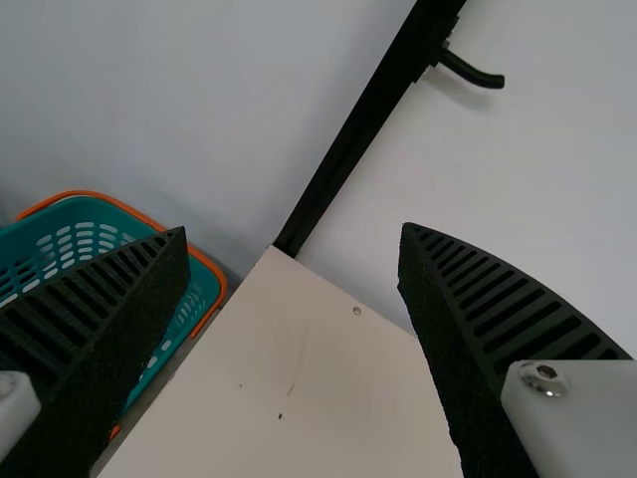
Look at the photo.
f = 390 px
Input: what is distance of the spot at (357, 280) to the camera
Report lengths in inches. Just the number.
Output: 25.7
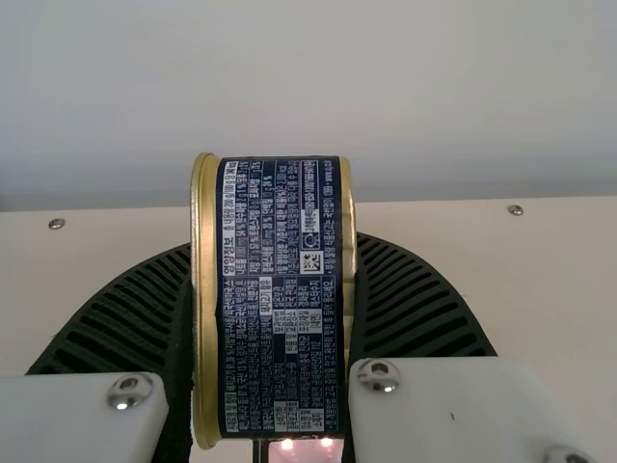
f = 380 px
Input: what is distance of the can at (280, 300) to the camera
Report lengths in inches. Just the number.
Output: 4.0
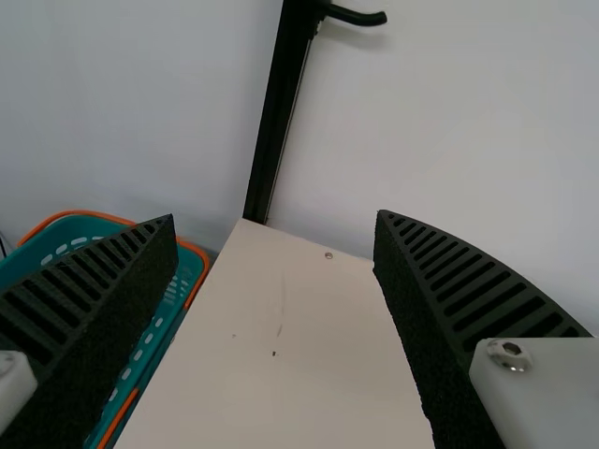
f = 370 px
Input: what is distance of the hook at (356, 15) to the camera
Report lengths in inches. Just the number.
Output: 16.9
